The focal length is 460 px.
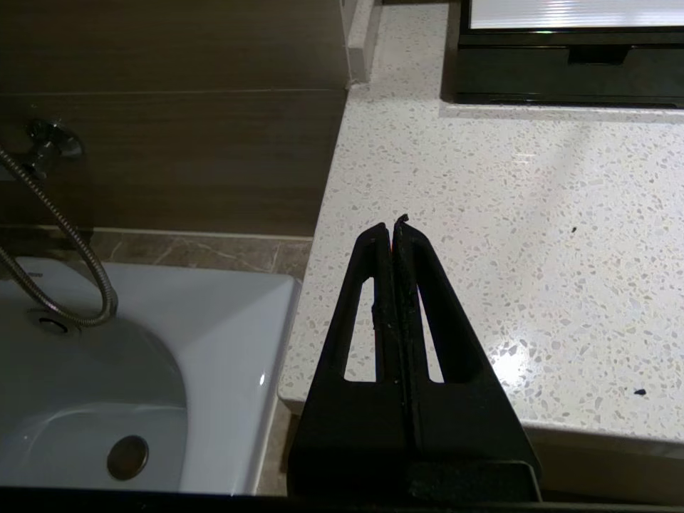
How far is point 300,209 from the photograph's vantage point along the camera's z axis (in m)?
0.614

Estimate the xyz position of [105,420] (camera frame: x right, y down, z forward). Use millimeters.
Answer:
(-350, 242, 682)

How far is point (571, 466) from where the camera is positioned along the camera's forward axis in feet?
0.985

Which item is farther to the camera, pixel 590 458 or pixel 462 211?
pixel 462 211

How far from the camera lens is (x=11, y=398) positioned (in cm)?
69.0

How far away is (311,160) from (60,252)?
43.5 centimetres

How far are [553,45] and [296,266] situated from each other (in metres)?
0.409

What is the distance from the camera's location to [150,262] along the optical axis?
0.682 metres

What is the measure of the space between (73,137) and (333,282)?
428 mm

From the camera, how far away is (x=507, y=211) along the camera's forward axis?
340mm

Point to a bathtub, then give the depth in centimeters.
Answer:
(39, 378), 69.1 centimeters

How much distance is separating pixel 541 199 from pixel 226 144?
0.349 meters

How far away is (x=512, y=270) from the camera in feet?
1.023

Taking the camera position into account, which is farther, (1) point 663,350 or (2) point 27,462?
(2) point 27,462

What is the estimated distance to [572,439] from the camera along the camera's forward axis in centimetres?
26.0

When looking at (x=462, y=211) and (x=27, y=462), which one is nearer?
(x=462, y=211)

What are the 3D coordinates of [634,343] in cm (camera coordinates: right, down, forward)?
(17.6, 5.3, 27.2)

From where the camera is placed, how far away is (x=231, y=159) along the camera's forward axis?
21.80 inches
